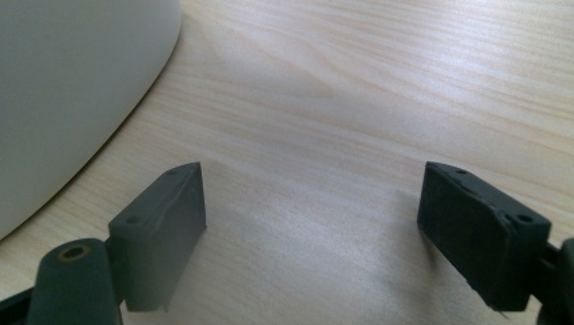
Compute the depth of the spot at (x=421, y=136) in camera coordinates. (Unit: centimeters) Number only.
12.6
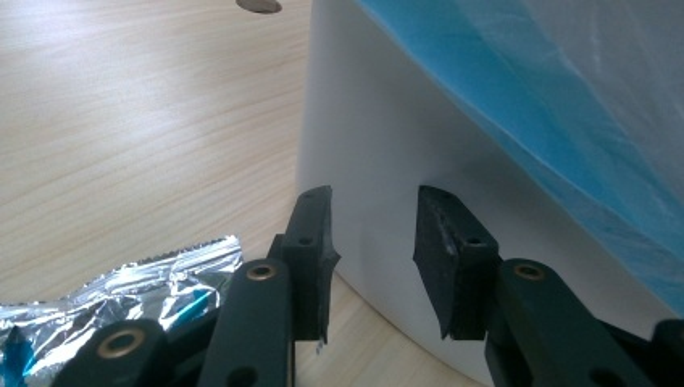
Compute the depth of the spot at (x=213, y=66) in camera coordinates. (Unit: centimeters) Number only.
28.7
